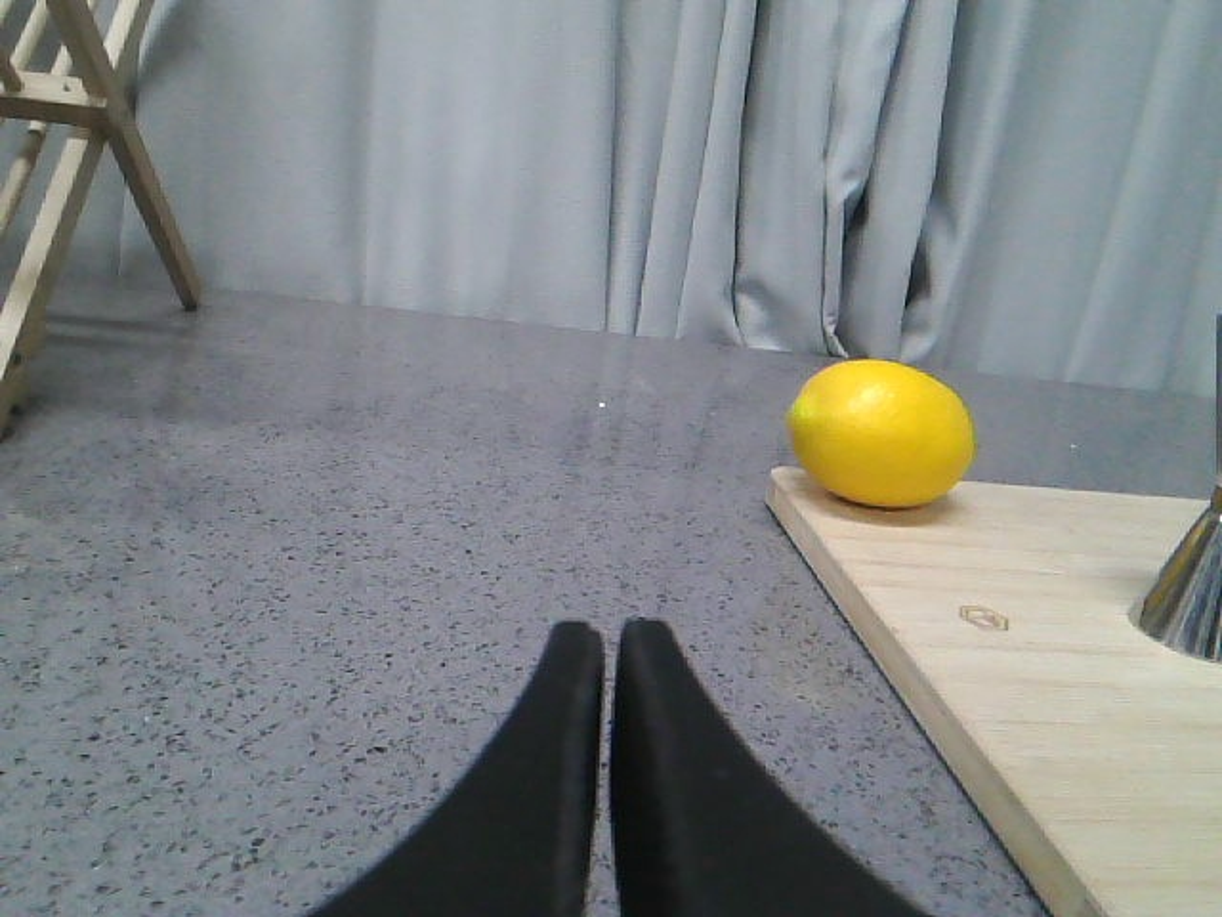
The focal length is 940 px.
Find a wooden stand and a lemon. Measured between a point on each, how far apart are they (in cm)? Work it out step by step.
Wooden stand: at (90, 100), depth ≈ 47.0 cm
Lemon: at (884, 434), depth ≈ 38.8 cm
Difference across the image ≈ 40.5 cm
Depth difference = 47.0 - 38.8 = 8.2 cm
Distance = √(difference across the image² + depth difference²) = √(40.5² + 8.2²) = 41.3 cm
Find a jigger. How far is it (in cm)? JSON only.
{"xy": [1180, 610], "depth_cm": 33.7}
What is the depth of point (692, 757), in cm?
8.3
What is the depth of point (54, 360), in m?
0.53
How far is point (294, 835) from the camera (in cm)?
22.6
